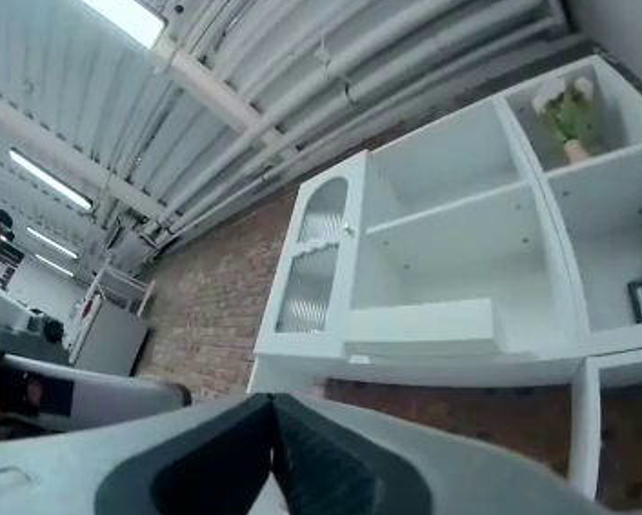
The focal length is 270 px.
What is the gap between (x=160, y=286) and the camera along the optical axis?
2740 millimetres

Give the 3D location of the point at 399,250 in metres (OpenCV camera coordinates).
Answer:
(0.214, -0.020, 0.753)

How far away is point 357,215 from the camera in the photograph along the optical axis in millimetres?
746

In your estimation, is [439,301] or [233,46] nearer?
[439,301]

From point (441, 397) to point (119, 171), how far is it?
349.4 centimetres

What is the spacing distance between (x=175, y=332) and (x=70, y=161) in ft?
7.690

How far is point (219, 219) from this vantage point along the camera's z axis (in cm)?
252.4

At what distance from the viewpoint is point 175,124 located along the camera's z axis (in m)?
2.019

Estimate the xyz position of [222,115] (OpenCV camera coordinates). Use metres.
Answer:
(-0.671, -1.019, 1.747)

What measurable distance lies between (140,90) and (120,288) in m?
2.294

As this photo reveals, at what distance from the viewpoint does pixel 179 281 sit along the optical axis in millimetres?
2434

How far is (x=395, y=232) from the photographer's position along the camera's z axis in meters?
0.689

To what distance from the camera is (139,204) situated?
286.0 cm

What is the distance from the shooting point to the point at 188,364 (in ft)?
5.137

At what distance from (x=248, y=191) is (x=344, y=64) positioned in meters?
1.227

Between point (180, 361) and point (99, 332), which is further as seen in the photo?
point (99, 332)

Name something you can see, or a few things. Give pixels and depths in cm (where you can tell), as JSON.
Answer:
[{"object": "small plant", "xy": [577, 119]}, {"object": "cream box", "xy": [419, 326], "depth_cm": 41.0}]

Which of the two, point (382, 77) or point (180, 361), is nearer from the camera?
point (382, 77)
